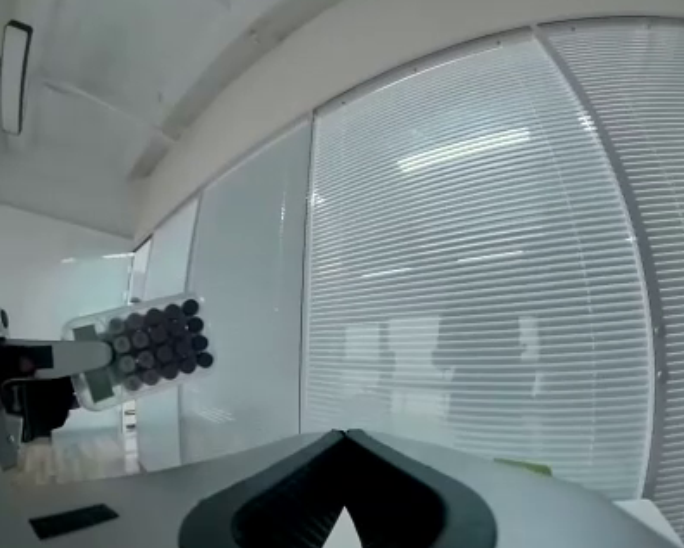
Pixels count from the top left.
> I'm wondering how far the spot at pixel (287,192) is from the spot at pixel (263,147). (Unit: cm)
Approx. 48.0 cm.
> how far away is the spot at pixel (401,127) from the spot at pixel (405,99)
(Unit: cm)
Approx. 15.2 cm.
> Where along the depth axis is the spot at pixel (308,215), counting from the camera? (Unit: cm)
Approx. 107.9 cm.
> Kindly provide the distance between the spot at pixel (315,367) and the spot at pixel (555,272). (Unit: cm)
Approx. 79.3 cm.
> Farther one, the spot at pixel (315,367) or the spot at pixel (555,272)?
The spot at pixel (315,367).
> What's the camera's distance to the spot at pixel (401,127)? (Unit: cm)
Approx. 92.8 cm.
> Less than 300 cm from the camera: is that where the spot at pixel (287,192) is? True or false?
True.
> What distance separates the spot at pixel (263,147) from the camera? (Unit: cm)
Approx. 143.7 cm.
